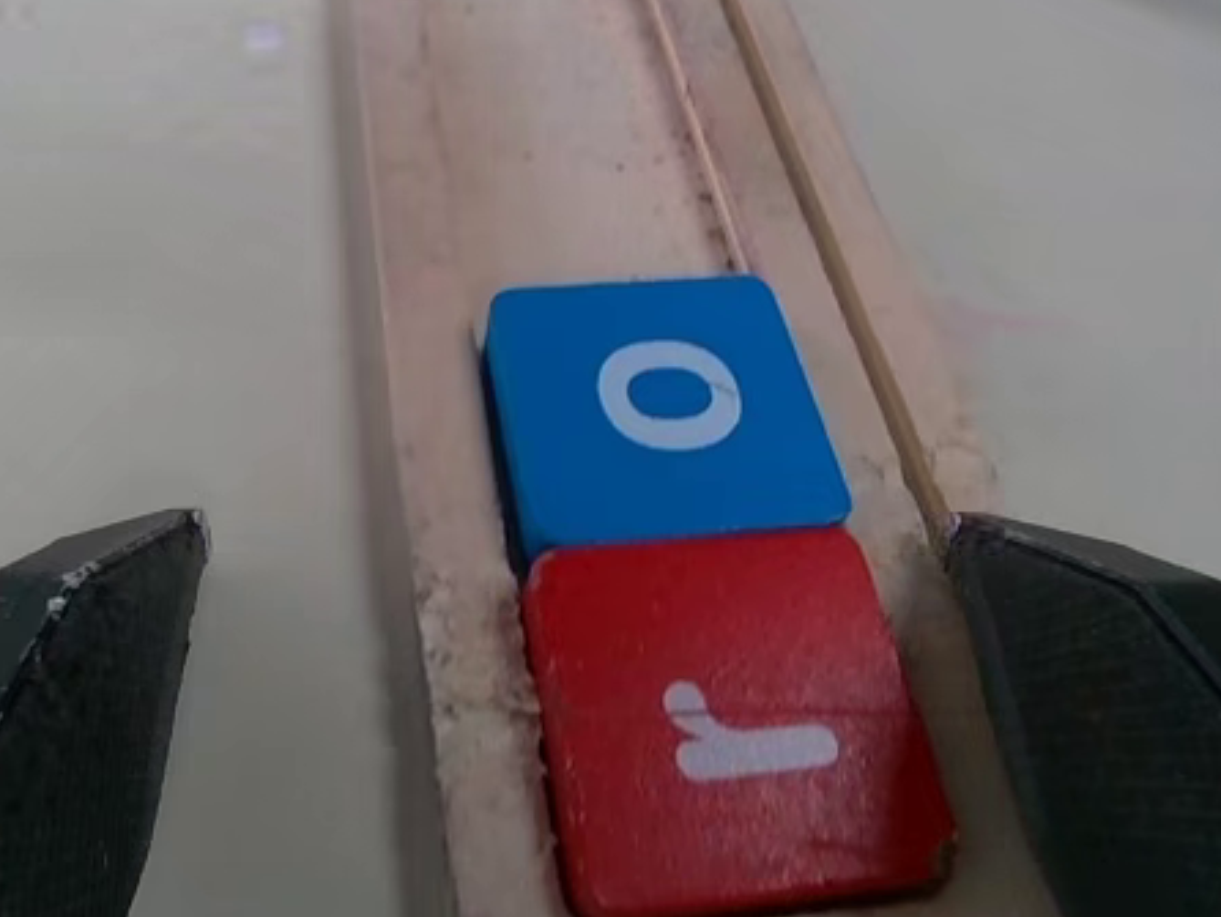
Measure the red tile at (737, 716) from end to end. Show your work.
True size: about 3.1 cm
Opposite edges: (711, 541), (767, 909)
Size in the image = sqrt((767 - 711)^2 + (909 - 541)^2) = 372 px
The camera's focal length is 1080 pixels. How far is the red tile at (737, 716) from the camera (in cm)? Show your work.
Depth = focal length * true size / size in the image = 1080 * 3.1 / 372 = 9.0 cm
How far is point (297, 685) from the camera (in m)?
0.10
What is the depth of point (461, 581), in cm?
9.7
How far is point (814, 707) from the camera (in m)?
0.09
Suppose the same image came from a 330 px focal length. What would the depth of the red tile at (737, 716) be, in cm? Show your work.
Depth = focal length * true size / size in the image = 330 * 3.1 / 372 = 2.8 cm
